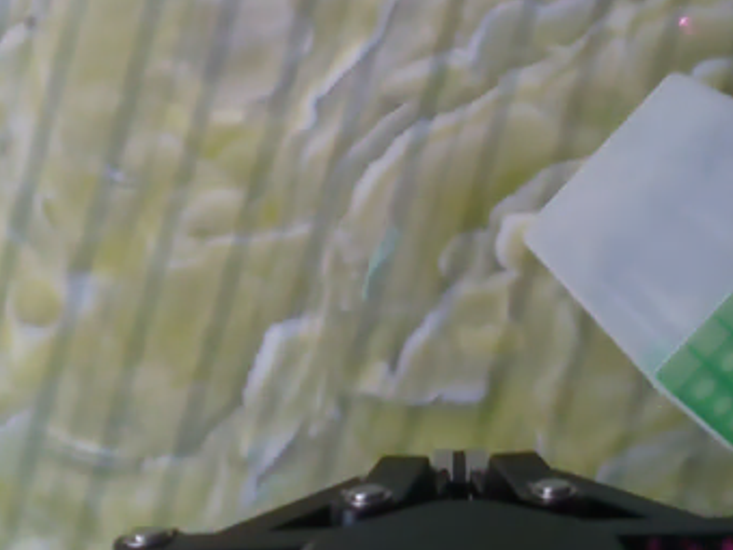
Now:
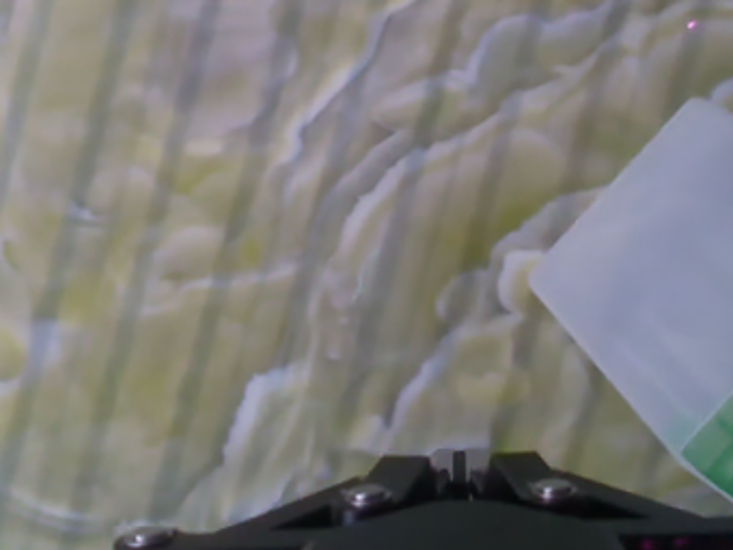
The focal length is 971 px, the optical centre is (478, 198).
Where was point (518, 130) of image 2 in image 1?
[515, 103]
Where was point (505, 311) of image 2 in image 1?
[502, 269]
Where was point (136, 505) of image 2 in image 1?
[163, 442]
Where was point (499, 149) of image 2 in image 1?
[497, 121]
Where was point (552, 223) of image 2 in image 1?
[545, 188]
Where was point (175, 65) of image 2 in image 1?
[203, 41]
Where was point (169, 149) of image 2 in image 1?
[196, 118]
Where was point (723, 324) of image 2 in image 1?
[694, 267]
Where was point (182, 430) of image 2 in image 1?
[204, 375]
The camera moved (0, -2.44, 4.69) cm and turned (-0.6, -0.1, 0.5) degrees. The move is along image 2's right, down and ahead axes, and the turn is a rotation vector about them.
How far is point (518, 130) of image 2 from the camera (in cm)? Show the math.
In image 1: (515, 103)
Lens distortion: small
Without the rotation = (515, 103) rotated by (0.6, 0.1, -0.5) degrees = (516, 92)
Shift in y = 92 - 130 = -38 px
Pixels from centre = 92 - 198 = -106 px
Depth = (focal length * move down - pixels from centre * move ahead) / shift = (971 * (-2.44) - (-106) * 4.69) / (-38) = (-2369.24 - (-497.14)) / (-38) = -1872.1 / (-38) = 49.3 cm
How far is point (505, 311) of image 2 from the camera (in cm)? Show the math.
In image 1: (502, 269)
Lens distortion: small
Without the rotation = (502, 269) rotated by (0.6, 0.1, -0.5) degrees = (504, 259)
Shift in y = 259 - 311 = -52 px
Pixels from centre = 259 - 198 = 61 px
Depth = (focal length * move down - pixels from centre * move ahead) / shift = (971 * (-2.44) - 61 * 4.69) / (-52) = (-2369.24 - 286.09) / (-52) = -2655.33 / (-52) = 51.1 cm
